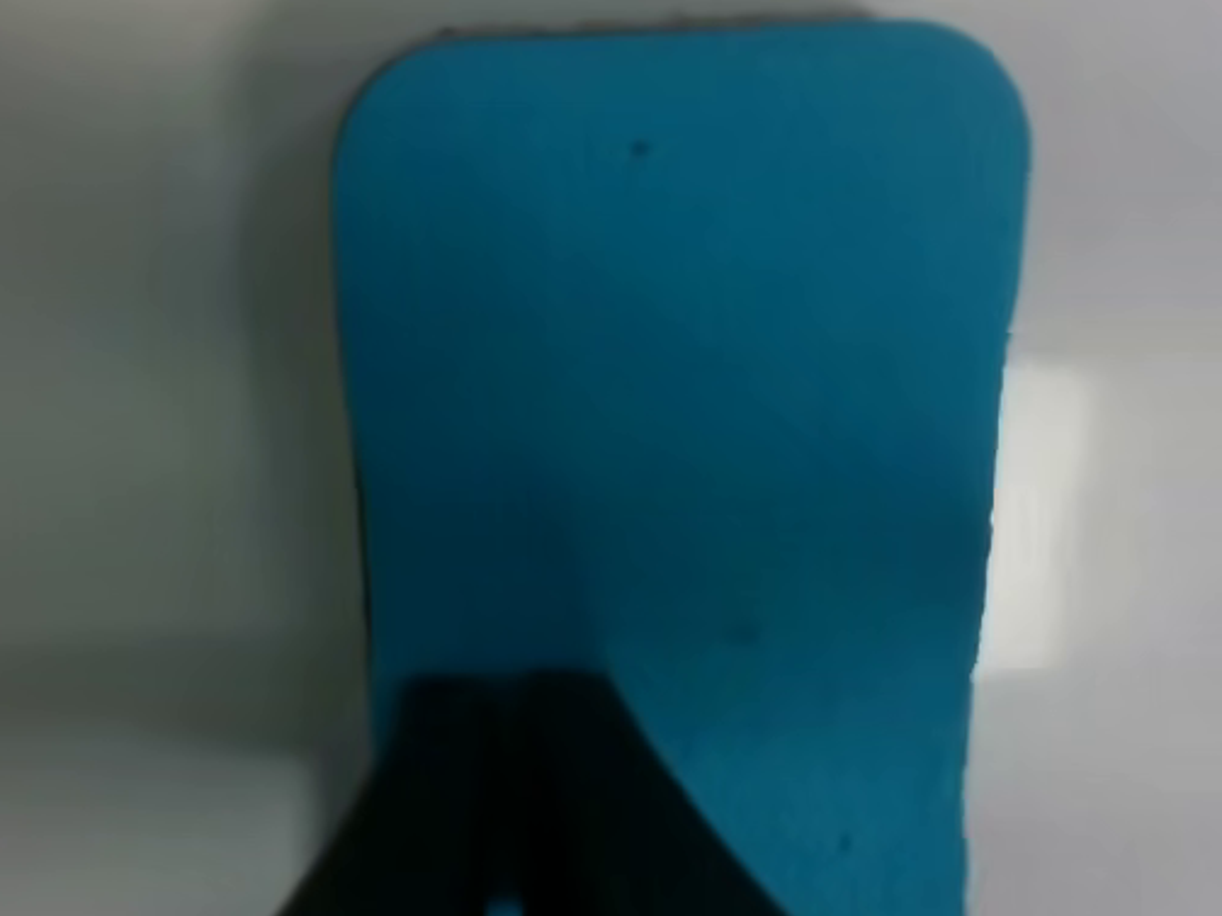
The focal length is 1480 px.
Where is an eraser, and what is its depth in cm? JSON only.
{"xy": [691, 351], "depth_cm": 10.9}
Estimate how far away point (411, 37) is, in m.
0.110
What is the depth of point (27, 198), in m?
0.111
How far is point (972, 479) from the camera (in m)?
0.112
